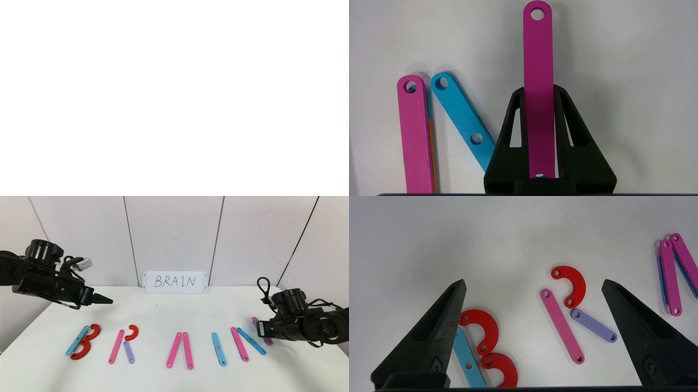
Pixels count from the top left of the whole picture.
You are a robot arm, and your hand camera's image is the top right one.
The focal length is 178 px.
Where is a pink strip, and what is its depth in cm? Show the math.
Location: (416, 136)
Endpoints: (401, 135), (430, 133)
Apparent span = √((430 − 401)² + (135 − 133)²) = 29 px
True span ≈ 2.1 cm
Depth = focal length × true span / apparent span = 178 × 2.1 / 29 = 12.9 cm
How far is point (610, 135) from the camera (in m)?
0.15
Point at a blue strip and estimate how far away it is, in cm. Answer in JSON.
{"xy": [463, 122], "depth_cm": 13.8}
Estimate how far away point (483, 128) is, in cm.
14.0
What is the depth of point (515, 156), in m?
0.08
